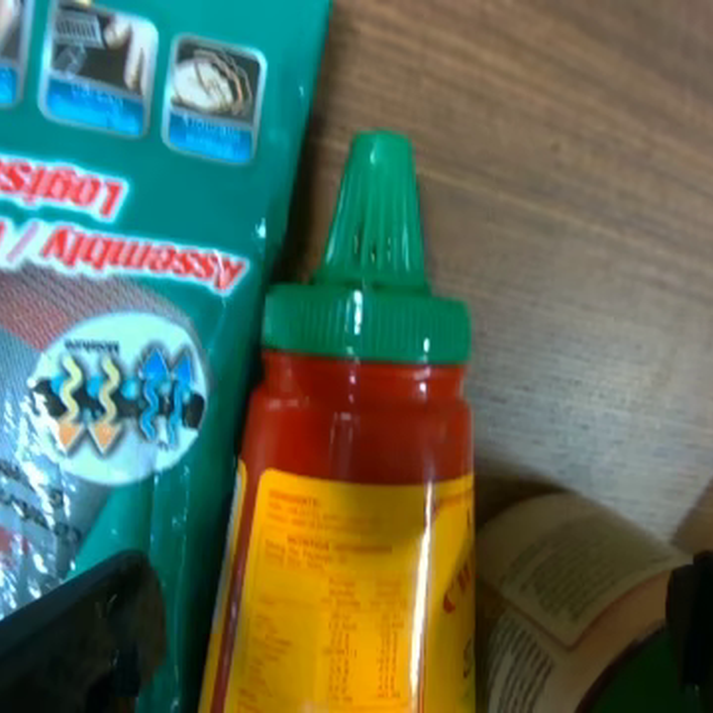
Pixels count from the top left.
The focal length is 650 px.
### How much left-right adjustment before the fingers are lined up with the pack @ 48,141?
Left 5.8 centimeters.

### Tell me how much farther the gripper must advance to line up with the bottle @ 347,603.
0.9 centimeters.

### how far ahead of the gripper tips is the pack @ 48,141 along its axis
3.4 centimeters.

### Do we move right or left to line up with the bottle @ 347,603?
Left.

